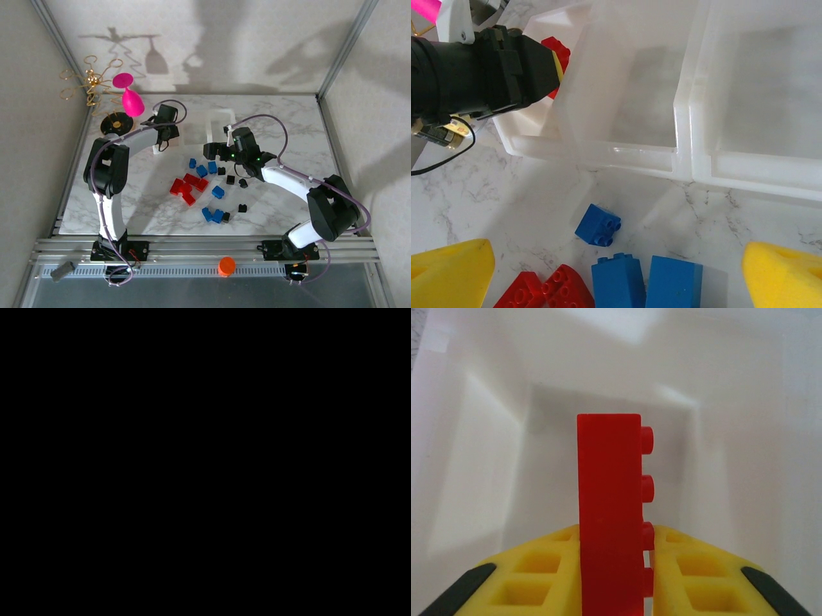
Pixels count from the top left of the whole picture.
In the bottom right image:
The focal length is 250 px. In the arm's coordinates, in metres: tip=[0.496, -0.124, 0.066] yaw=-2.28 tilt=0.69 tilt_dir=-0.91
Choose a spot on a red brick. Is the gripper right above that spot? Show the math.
Red brick: at (610, 501)
Spot straight below the gripper: (618, 538)
Error right in the image ≈ -0.006 m
Error up in the image ≈ 0.015 m
Image right, in the arm's axes = (cos(yaw), sin(yaw)) = (cos(-2.28), sin(-2.28)) = (-0.651, -0.759)
Image up, in the arm's axes = (-sin(yaw), cos(yaw)) = (0.759, -0.651)
Move = error right × image right + error up × image up = -0.006 × (-0.651, -0.759) + 0.015 × (0.759, -0.651) = (0.015, -0.005) m
Goal = tip + move = (0.496, -0.124) + (0.015, -0.005) = (0.511, -0.129) m
Distance to move = √(0.015² + (-0.005)²) = 0.016 m
Lined up (within 0.02 m)? 0.016 < 0.02, so yes
